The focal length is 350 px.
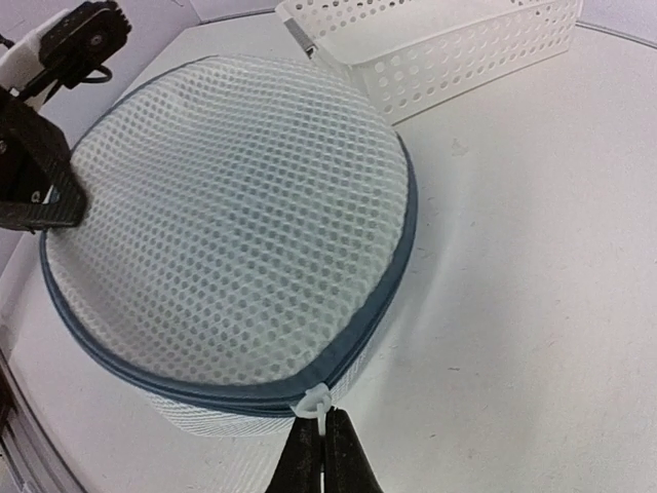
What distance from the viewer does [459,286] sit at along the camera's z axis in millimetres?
225

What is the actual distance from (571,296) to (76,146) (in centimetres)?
30.6

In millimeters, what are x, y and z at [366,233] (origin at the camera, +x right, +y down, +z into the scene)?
(15, -5, 116)

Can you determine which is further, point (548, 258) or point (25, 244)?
point (25, 244)

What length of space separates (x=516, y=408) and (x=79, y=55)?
33.5 centimetres

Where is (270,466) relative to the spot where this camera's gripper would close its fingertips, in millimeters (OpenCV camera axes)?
(-35, 97, 111)

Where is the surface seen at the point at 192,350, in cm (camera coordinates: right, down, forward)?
(-4.1, 3.3, 10.5)

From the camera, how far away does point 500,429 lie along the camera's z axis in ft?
0.574

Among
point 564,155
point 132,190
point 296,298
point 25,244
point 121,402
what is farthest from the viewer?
point 25,244

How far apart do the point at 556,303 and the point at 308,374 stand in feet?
0.619

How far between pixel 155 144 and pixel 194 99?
0.094 ft

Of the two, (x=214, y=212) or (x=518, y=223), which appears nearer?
(x=214, y=212)

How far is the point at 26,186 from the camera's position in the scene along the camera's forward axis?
0.483 ft

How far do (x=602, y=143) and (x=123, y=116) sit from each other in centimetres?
35.5

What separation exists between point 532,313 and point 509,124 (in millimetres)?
171

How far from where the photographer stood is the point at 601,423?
0.152m

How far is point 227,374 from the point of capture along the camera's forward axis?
9.9 cm

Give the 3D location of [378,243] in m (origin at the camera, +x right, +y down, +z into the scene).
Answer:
(0.018, -0.001, 0.114)

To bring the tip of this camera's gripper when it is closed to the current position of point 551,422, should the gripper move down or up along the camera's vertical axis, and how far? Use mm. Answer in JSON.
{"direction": "down", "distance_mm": 55}

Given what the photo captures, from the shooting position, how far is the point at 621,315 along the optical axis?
0.575ft

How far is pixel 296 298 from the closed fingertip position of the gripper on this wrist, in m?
0.040

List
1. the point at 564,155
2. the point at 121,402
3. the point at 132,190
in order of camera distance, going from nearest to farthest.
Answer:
the point at 132,190 → the point at 564,155 → the point at 121,402

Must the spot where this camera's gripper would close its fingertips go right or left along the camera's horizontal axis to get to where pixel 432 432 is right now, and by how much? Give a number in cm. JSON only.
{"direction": "right", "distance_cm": 6.7}

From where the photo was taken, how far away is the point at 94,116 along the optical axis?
21.76 inches

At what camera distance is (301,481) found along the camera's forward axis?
0.061 metres

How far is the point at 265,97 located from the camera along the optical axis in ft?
0.487
